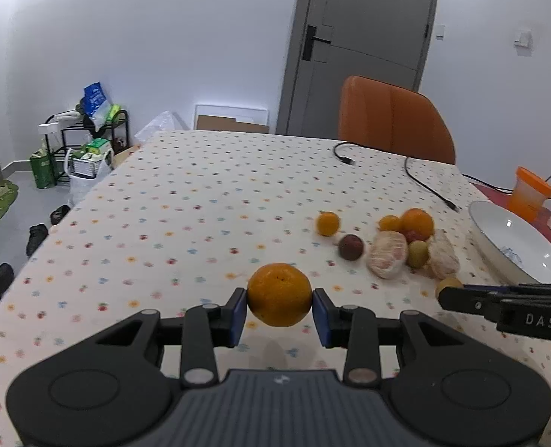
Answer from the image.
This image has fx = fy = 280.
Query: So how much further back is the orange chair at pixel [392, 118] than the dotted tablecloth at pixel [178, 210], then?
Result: 43.3 cm
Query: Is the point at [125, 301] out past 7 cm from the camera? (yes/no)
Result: yes
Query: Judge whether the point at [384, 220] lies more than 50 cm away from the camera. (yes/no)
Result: no
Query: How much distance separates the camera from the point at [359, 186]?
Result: 40.1 cm
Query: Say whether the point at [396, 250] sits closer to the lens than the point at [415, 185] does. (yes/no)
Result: yes
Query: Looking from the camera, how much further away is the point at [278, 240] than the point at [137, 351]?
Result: 20.4 cm
